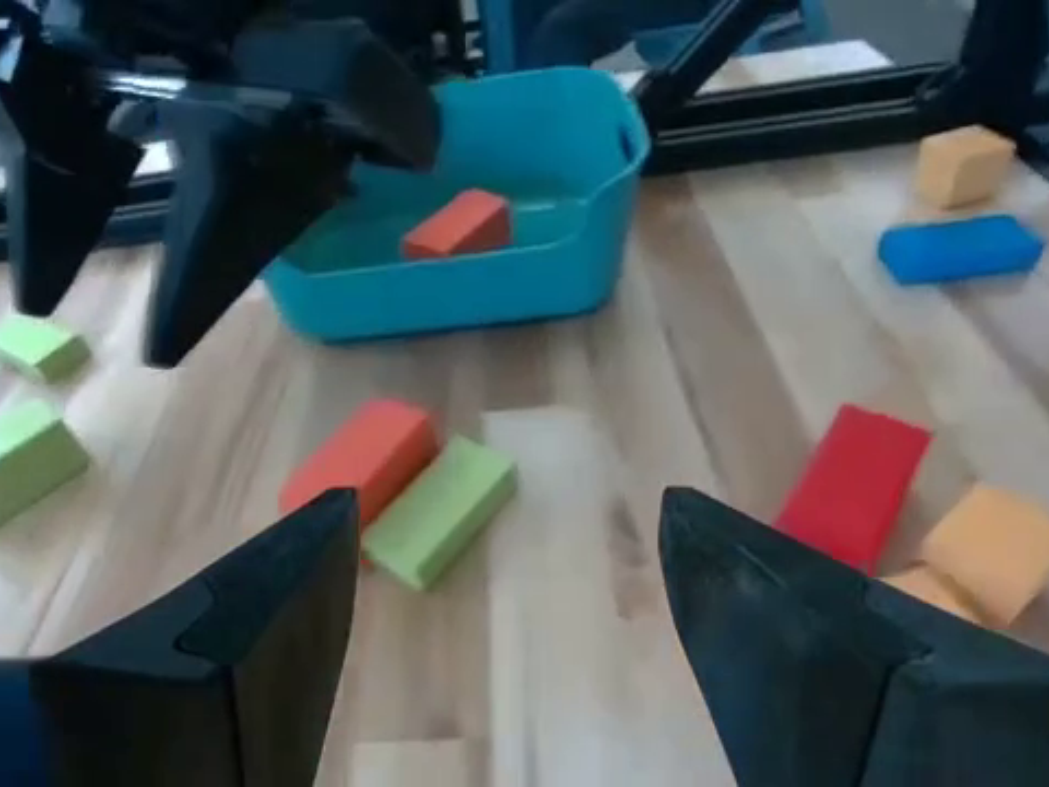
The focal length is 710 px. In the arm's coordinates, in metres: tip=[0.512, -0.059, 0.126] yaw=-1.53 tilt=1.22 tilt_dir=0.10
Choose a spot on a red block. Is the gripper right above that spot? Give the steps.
Red block: at (844, 503)
Going straight down, the gripper lands: below the picture
Gap right in the picture: about 0.099 m
Gap up in the picture: about 0.078 m
Picture right, in the arm's axes = (cos(yaw), sin(yaw)) = (cos(-1.53), sin(-1.53)) = (0.041, -0.999)
Picture up, in the arm's axes = (-sin(yaw), cos(yaw)) = (0.999, 0.041)
Move = gap right * picture right + gap up * picture up = 0.099 * (0.041, -0.999) + 0.078 * (0.999, 0.041) = (0.082, -0.096) m
Goal = tip + move = (0.512, -0.059) + (0.082, -0.096) = (0.594, -0.155) m
Length of the move = sqrt(0.082^2 + (-0.096)^2) = 0.126 m
Lined up (within 0.02 m)? 0.126 >= 0.02, so no
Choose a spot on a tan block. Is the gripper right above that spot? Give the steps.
Tan block: at (999, 545)
Going straight down, the gripper lands: below the picture
Gap right in the picture: about 0.135 m
Gap up in the picture: about 0.059 m
Picture right, in the arm's axes = (cos(yaw), sin(yaw)) = (cos(-1.53), sin(-1.53)) = (0.041, -0.999)
Picture up, in the arm's axes = (-sin(yaw), cos(yaw)) = (0.999, 0.041)
Move = gap right * picture right + gap up * picture up = 0.135 * (0.041, -0.999) + 0.059 * (0.999, 0.041) = (0.064, -0.132) m
Goal = tip + move = (0.512, -0.059) + (0.064, -0.132) = (0.576, -0.191) m
Length of the move = sqrt(0.064^2 + (-0.132)^2) = 0.147 m
Lined up (within 0.02 m)? 0.147 >= 0.02, so no
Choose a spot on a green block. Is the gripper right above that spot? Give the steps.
Green block: at (427, 527)
Going straight down, the gripper lands: below the picture
Gap right in the picture: about -0.039 m
Gap up in the picture: about 0.099 m
Picture right, in the arm's axes = (cos(yaw), sin(yaw)) = (cos(-1.53), sin(-1.53)) = (0.041, -0.999)
Picture up, in the arm's axes = (-sin(yaw), cos(yaw)) = (0.999, 0.041)
Move = gap right * picture right + gap up * picture up = -0.039 * (0.041, -0.999) + 0.099 * (0.999, 0.041) = (0.097, 0.043) m
Goal = tip + move = (0.512, -0.059) + (0.097, 0.043) = (0.609, -0.016) m
Length of the move = sqrt(0.097^2 + 0.043^2) = 0.106 m
Lined up (within 0.02 m)? 0.106 >= 0.02, so no
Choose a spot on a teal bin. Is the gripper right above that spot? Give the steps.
Teal bin: at (543, 127)
Going straight down, the gripper lands: below the picture
Gap right in the picture: about 0.032 m
Gap up in the picture: about 0.343 m
Picture right, in the arm's axes = (cos(yaw), sin(yaw)) = (cos(-1.53), sin(-1.53)) = (0.041, -0.999)
Picture up, in the arm's axes = (-sin(yaw), cos(yaw)) = (0.999, 0.041)
Move = gap right * picture right + gap up * picture up = 0.032 * (0.041, -0.999) + 0.343 * (0.999, 0.041) = (0.344, -0.018) m
Goal = tip + move = (0.512, -0.059) + (0.344, -0.018) = (0.856, -0.077) m
Length of the move = sqrt(0.344^2 + (-0.018)^2) = 0.344 m
Lined up (within 0.02 m)? 0.344 >= 0.02, so no
